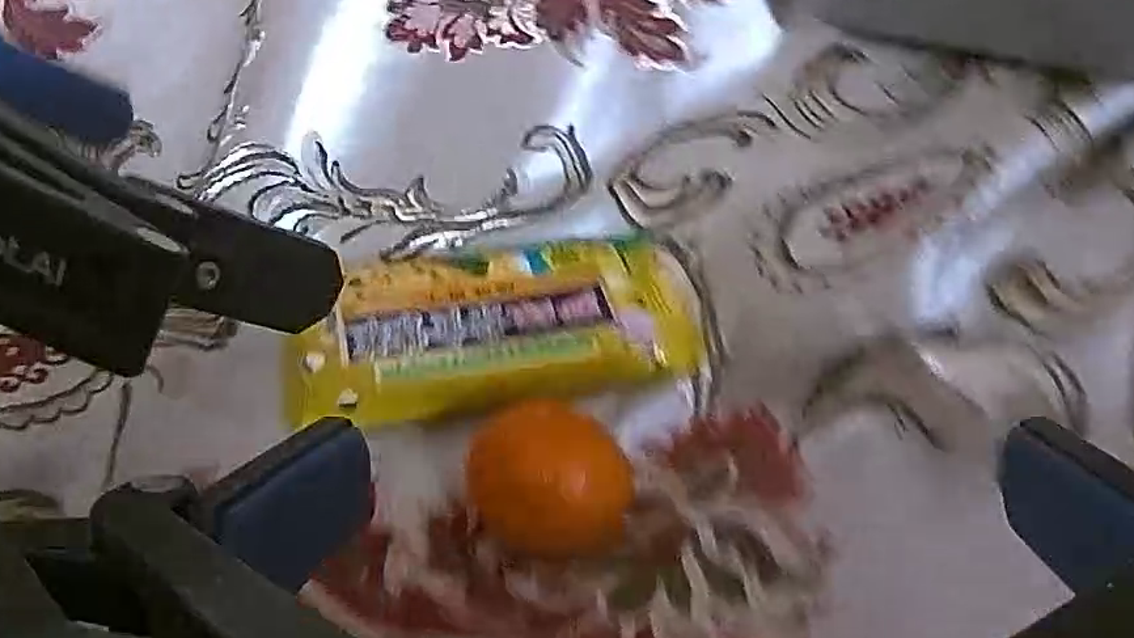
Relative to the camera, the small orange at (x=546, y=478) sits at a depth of 20.7 cm.
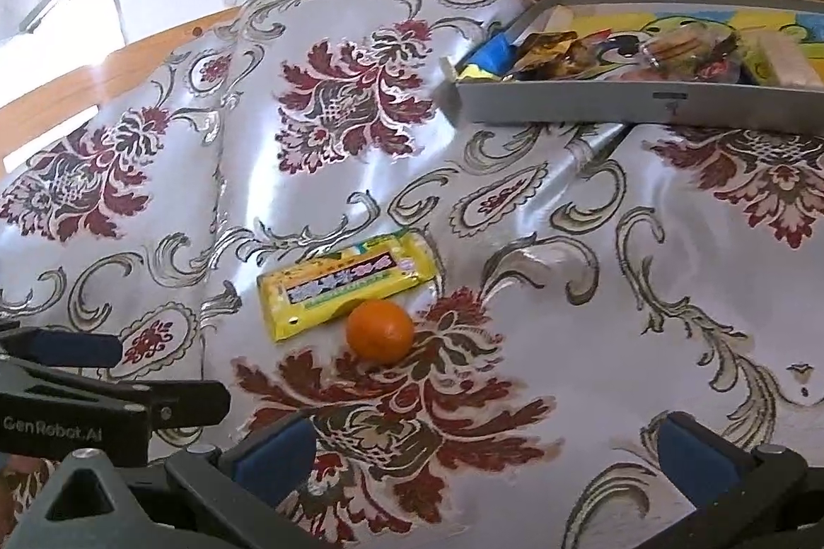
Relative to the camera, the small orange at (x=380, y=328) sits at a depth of 28.0 cm.
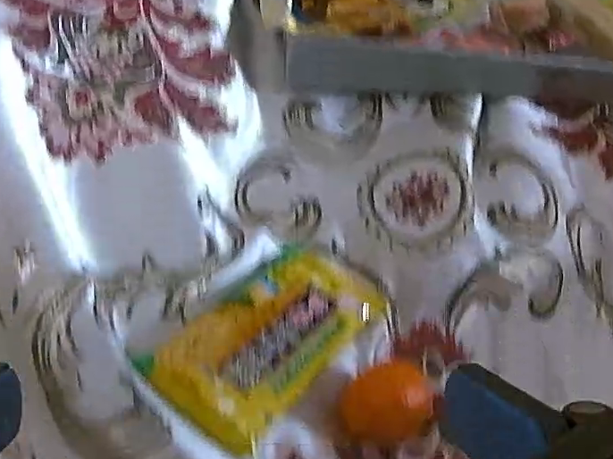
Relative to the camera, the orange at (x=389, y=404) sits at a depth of 24.5 cm.
